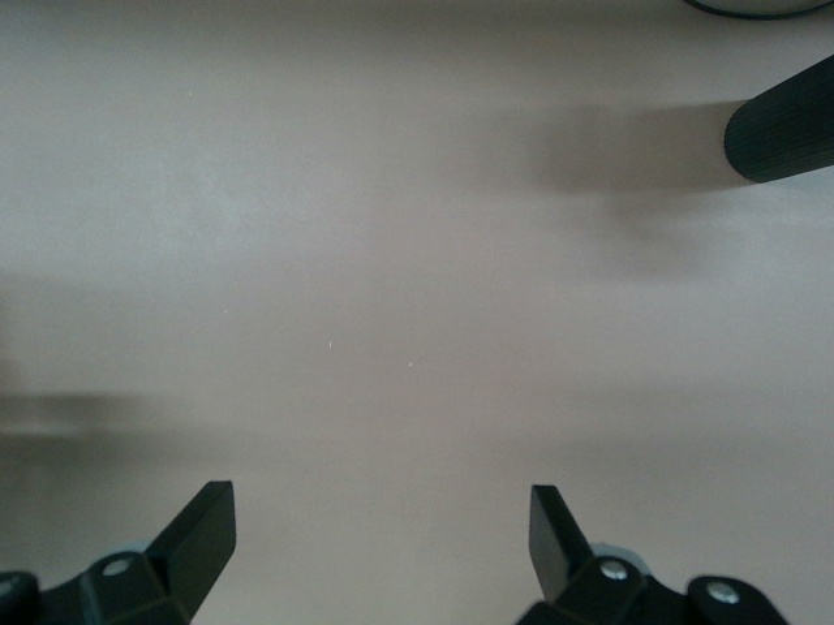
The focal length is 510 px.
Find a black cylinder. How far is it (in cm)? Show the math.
Pixel: (779, 133)
Edge pixels: (775, 88), (798, 173)
Apparent size = sqrt((798 - 775)**2 + (173 - 88)**2) = 88 px
Real size ~ 8.6 cm
Distance from the camera = focal length * real size / apparent size = 510 * 8.6 / 88 = 49.8 cm
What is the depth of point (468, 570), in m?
0.626
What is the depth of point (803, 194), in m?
0.576
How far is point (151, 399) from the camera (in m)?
0.616
